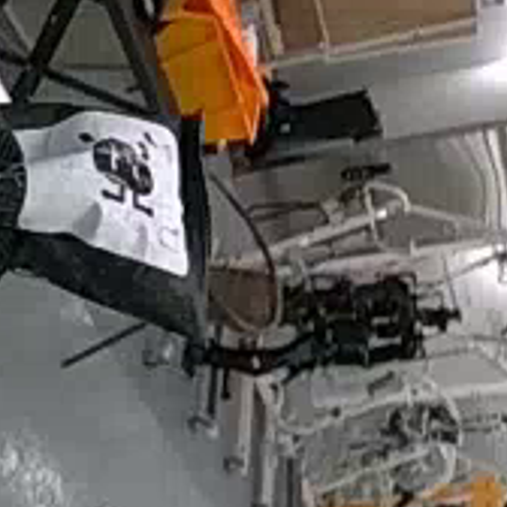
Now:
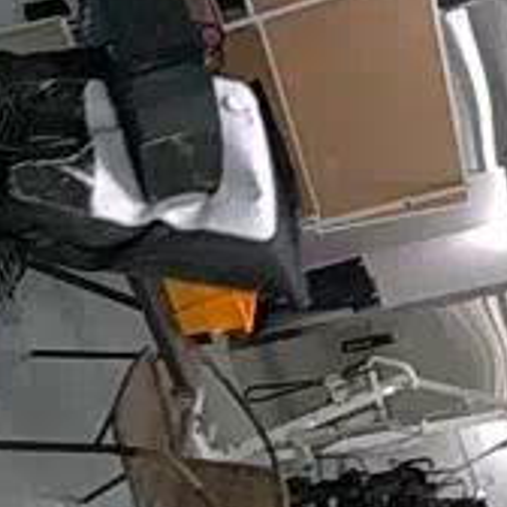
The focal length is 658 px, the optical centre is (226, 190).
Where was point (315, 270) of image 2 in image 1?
[320, 100]
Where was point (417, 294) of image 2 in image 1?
[418, 127]
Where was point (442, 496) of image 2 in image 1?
[421, 305]
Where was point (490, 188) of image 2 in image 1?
[503, 22]
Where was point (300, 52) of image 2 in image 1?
out of view
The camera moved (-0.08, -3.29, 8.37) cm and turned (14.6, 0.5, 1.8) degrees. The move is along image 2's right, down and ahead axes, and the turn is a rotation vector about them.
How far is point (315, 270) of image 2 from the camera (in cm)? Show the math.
Match in image 1: (320, 100)
Lens distortion: small
Corrected for the turn = (320, 100) rotated by (-14.6, -0.5, -1.8) degrees = (314, 266)
Disparity in y = 266 − 270 = -4 px, too small to triangulate
Depth ≈ 560.2 cm
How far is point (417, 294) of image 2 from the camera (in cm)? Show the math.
Match in image 1: (418, 127)
Lens distortion: small
Corrected for the turn = (418, 127) rotated by (-14.6, -0.5, -1.8) degrees = (414, 290)
Disparity in y = 290 − 294 = -4 px, too small to triangulate
Depth ≈ 508.2 cm
